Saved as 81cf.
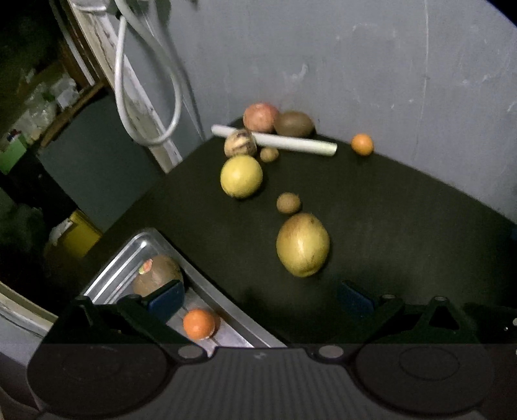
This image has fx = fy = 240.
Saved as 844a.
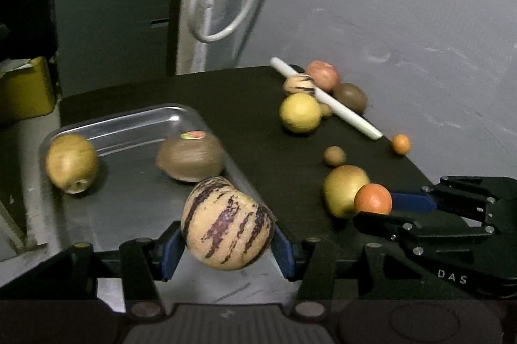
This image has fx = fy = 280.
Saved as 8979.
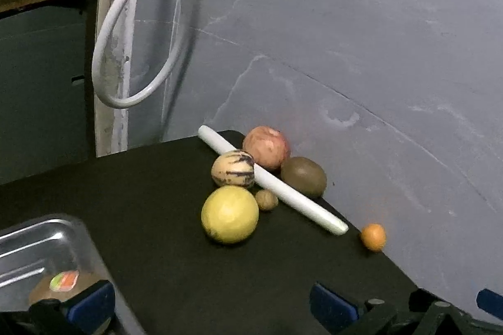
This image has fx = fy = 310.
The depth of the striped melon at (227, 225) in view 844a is 130 millimeters.
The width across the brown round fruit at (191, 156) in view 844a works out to 70 millimeters.
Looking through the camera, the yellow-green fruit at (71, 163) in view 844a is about 234 millimeters away.
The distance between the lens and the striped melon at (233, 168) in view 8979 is 351 millimeters.
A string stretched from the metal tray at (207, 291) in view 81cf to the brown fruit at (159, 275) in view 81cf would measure 57 millimeters.
